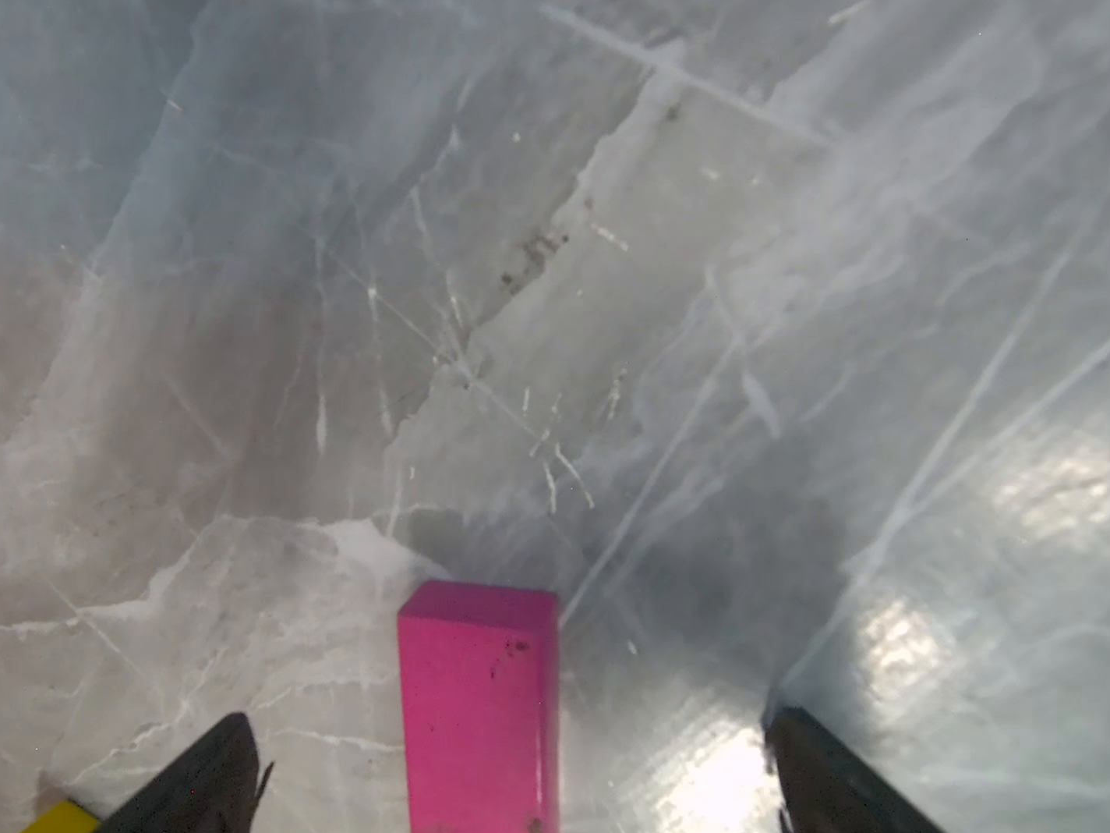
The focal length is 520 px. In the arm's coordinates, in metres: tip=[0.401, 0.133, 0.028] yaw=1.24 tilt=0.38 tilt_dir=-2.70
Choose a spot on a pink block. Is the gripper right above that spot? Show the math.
Pink block: at (478, 638)
Where the gripper would land: (523, 735)
Error right in the image: about -0.009 m
Error up in the image: about 0.017 m
Image right, in the arm's axes = (cos(yaw), sin(yaw)) = (cos(1.24), sin(1.24)) = (0.325, 0.946)
Image up, in the arm's axes = (-sin(yaw), cos(yaw)) = (-0.946, 0.325)
Move = error right * image right + error up * image up = -0.009 * (0.325, 0.946) + 0.017 * (-0.946, 0.325) = (-0.019, -0.003) m
Goal = tip + move = (0.401, 0.133) + (-0.019, -0.003) = (0.382, 0.130) m
Length of the move = sqrt((-0.019)^2 + (-0.003)^2) = 0.019 m
Lined up (within 0.02 m)? 0.019 < 0.02, so yes
